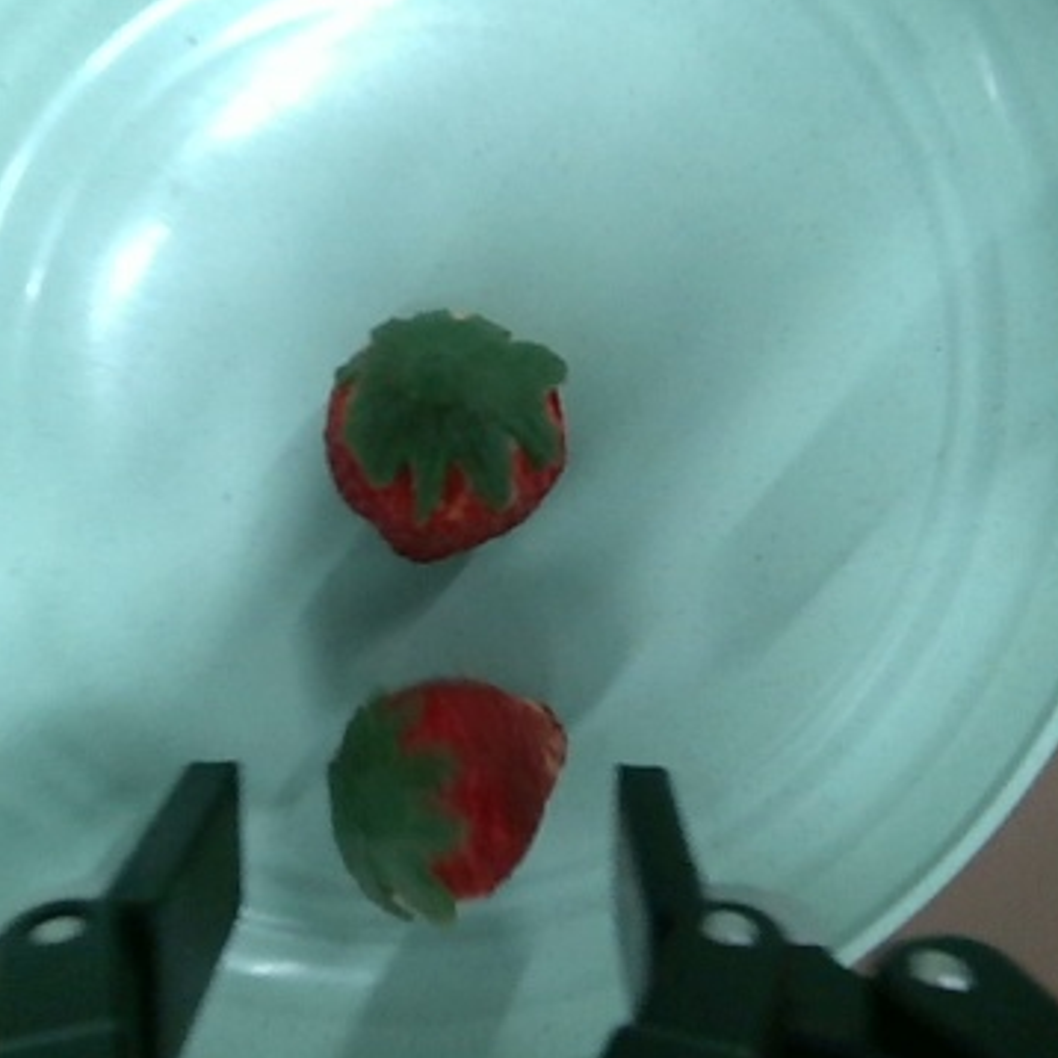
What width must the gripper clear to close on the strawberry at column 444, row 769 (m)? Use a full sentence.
The breadth of the strawberry at column 444, row 769 is about 0.029 metres.
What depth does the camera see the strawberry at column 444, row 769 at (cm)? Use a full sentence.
Looking through the camera, the strawberry at column 444, row 769 is about 15.2 centimetres away.
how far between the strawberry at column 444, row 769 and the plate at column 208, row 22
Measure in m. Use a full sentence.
The Euclidean distance from the strawberry at column 444, row 769 to the plate at column 208, row 22 measures 0.103 metres.
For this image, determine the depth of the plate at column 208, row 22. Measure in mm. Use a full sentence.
From the viewpoint of this photo, the plate at column 208, row 22 is 150 millimetres away.
